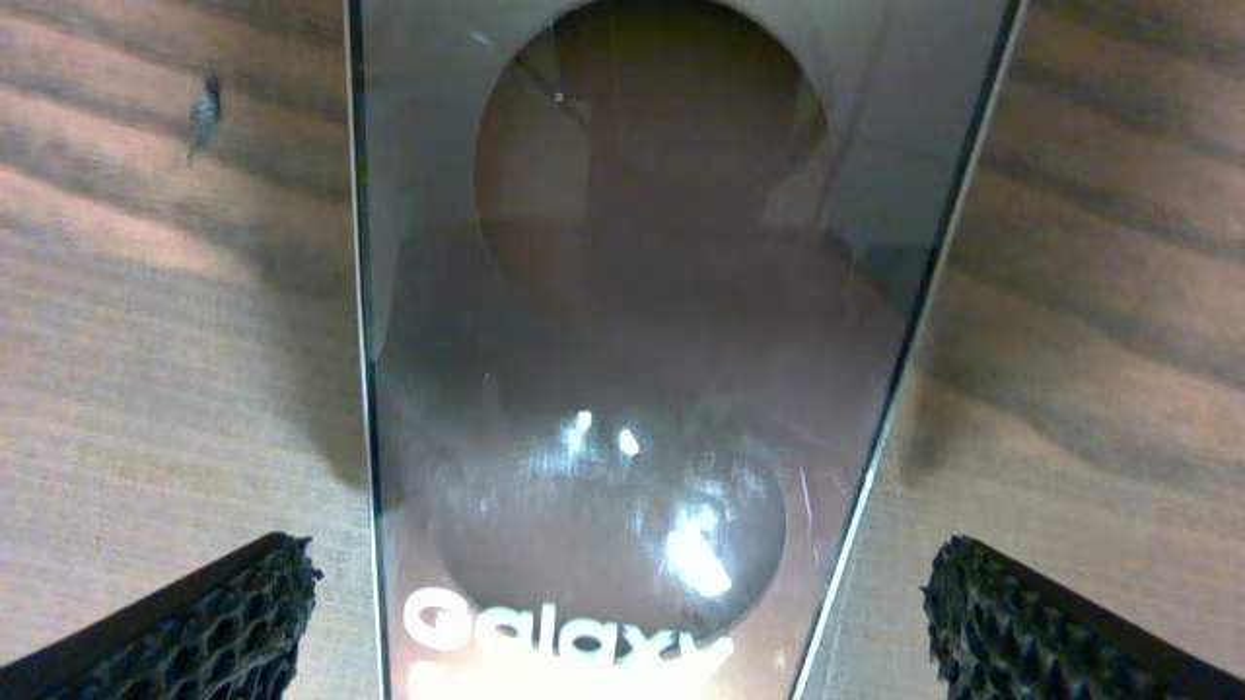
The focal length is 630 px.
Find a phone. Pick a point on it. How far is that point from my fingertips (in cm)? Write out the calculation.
Where the fingertips would meet: pixel (620, 574), depth ≈ 9.5 cm
Phone: pixel (664, 172), depth ≈ 8.7 cm
Forward = object depth − fingertip depth = 8.7 − 9.5 = -0.8 cm
Right of the fingertips ≈ 0.6 cm
Down from the fingertips ≈ -5.8 cm
Straight-line distance = √(forward² + right² + down²) = √((-0.8)² + 0.6² + (-5.8)²) = 5.9 cm
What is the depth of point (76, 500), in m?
0.112
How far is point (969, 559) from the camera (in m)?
0.087
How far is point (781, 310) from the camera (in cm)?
9.5
